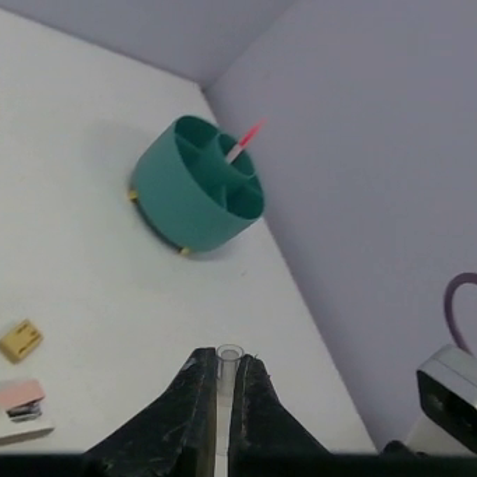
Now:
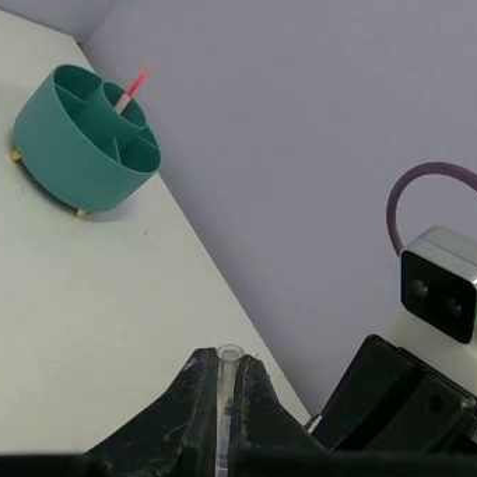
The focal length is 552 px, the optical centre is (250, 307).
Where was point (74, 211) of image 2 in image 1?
[179, 249]
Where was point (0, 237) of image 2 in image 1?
[110, 270]
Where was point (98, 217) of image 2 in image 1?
[201, 256]
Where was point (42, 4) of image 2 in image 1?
[173, 56]
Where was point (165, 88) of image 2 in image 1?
[277, 136]
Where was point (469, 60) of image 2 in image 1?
out of view
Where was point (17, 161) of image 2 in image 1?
[133, 200]
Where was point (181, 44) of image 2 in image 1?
[296, 95]
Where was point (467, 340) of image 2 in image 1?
moved
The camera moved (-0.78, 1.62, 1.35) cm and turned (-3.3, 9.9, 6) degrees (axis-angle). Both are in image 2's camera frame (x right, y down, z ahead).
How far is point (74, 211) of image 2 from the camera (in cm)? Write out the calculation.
Match in image 1: (179, 249)
Lens distortion: small
Without the rotation = (179, 249) rotated by (3.3, -9.9, -6) degrees = (70, 227)
Shift in y = 227 - 211 = 16 px
Pixels from centre = 227 - 307 = -80 px
Depth = (focal length * move down - pixels from centre * move ahead) / shift = (552 * 1.62 - (-80) * 1.35) / 16 = (894.24 - (-108)) / 16 = 1002.24 / 16 = 62.6 cm
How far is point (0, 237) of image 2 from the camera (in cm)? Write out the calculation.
Match in image 1: (110, 270)
Lens distortion: small
Without the rotation = (110, 270) rotated by (3.3, -9.9, -6) degrees = (-3, 256)
Shift in y = 256 - 237 = 19 px
Pixels from centre = 256 - 307 = -51 px
Depth = (focal length * move down - pixels from centre * move ahead) / shift = (552 * 1.62 - (-51) * 1.35) / 19 = (894.24 - (-68.85)) / 19 = 963.09 / 19 = 50.7 cm
